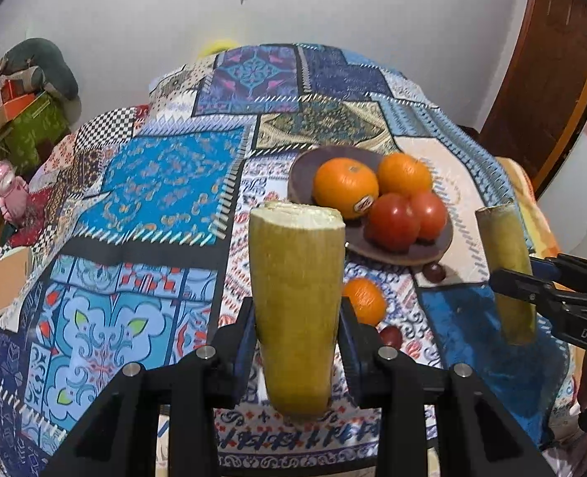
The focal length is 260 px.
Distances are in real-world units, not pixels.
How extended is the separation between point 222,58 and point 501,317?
688 mm

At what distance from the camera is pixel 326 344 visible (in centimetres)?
9.7

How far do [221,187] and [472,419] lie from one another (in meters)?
0.28

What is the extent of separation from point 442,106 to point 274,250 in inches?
85.03

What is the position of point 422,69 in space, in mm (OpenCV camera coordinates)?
(871, -1151, 1288)

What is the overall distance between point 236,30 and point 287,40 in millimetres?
278

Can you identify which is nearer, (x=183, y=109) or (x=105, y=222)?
(x=105, y=222)

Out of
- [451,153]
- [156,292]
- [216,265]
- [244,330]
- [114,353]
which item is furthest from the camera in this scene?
[451,153]

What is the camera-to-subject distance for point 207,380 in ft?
0.22

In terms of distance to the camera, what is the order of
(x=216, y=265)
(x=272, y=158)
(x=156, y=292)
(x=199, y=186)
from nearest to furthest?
(x=156, y=292) → (x=216, y=265) → (x=199, y=186) → (x=272, y=158)

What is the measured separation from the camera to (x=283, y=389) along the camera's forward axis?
0.346ft

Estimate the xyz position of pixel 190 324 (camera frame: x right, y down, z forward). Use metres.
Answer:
(-0.075, 0.062, 0.167)

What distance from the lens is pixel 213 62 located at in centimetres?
48.6

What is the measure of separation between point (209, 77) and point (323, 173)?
38.4 cm

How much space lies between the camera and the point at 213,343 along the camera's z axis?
84mm

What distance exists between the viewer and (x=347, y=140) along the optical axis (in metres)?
0.36

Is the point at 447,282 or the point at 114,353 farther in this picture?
the point at 447,282

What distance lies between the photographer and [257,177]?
0.910ft

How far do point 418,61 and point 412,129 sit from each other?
54.89 inches

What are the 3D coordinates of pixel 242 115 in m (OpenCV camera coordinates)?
(-0.091, -0.219, 0.414)

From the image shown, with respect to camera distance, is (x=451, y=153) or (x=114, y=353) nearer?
(x=114, y=353)

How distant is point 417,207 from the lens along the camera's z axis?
227 mm

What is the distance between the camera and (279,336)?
0.09 m
